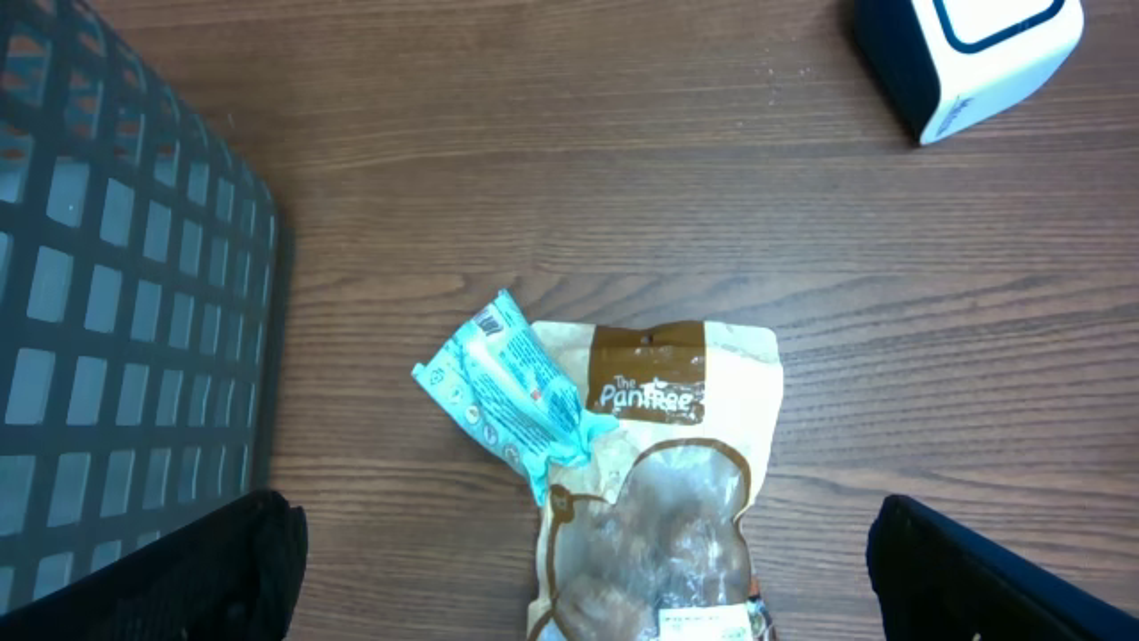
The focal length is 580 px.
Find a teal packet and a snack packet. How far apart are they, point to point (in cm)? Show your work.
Teal packet: pixel (492, 380), depth ≈ 33.4 cm
Snack packet: pixel (646, 579), depth ≈ 30.9 cm
Gap in the image plane ≈ 13.5 cm
Depth gap = 33.4 - 30.9 = 2.5 cm
Distance = sqrt(gap in the image plane^2 + depth gap^2) = sqrt(13.5^2 + 2.5^2) = 13.7 cm
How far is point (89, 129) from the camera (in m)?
0.22
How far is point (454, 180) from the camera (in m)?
0.40
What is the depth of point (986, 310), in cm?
35.4
